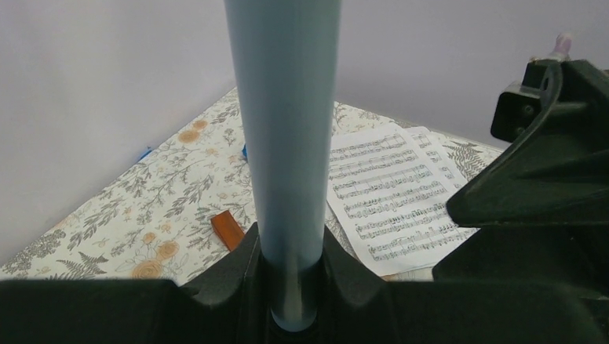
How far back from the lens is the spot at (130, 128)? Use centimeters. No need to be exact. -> Around 57cm.
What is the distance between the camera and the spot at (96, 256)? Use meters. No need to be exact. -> Around 0.46m.
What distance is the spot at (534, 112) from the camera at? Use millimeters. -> Around 233mm.
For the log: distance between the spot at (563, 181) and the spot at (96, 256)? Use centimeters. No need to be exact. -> Around 52cm.
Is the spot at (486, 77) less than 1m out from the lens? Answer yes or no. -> Yes.
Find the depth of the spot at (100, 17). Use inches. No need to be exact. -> Around 18in.
